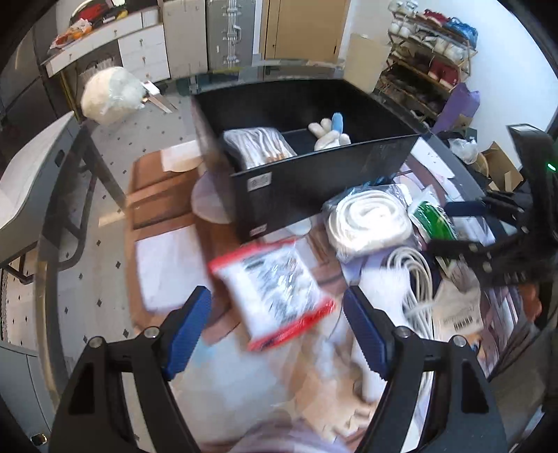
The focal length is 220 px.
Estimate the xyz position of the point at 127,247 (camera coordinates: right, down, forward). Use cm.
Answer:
(-12.7, 1.3, 14.8)

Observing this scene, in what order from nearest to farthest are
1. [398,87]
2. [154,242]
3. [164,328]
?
[164,328] < [154,242] < [398,87]

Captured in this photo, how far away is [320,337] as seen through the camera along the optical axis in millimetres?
131

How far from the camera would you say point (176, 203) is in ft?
0.572

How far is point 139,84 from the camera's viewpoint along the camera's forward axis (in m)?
0.266

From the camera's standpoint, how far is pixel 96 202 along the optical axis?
0.660 m

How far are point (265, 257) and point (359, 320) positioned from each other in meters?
0.070

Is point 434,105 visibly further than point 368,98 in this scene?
Yes

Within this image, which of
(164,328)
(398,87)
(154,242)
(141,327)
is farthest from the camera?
(398,87)

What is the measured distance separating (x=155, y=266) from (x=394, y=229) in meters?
0.193

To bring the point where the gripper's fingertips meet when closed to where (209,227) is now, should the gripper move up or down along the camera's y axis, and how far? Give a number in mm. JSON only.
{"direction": "up", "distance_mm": 38}

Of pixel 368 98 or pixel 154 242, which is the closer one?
pixel 154 242

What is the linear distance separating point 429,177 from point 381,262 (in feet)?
0.561

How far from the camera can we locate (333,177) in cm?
14.6

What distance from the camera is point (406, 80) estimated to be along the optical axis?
1100 mm

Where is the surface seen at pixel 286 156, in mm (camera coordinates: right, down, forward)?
(7, -62, 170)

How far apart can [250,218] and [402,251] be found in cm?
13.0

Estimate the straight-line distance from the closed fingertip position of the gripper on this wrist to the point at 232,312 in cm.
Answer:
3.6

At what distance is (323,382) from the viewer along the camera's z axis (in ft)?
0.375

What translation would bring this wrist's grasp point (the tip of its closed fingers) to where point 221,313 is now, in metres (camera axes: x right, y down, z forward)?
(-0.038, 0.020, 0.003)

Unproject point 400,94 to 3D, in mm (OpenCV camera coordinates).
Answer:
(978, -1090, 1234)

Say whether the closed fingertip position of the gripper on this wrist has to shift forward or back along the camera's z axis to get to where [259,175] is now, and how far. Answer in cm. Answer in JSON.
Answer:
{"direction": "back", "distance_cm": 2.3}

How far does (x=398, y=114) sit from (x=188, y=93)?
1.371 meters

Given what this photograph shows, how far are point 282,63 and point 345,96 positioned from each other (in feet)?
6.602

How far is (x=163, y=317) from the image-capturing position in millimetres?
126

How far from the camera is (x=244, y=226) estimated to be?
0.141 m

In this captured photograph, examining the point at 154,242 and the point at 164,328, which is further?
the point at 154,242
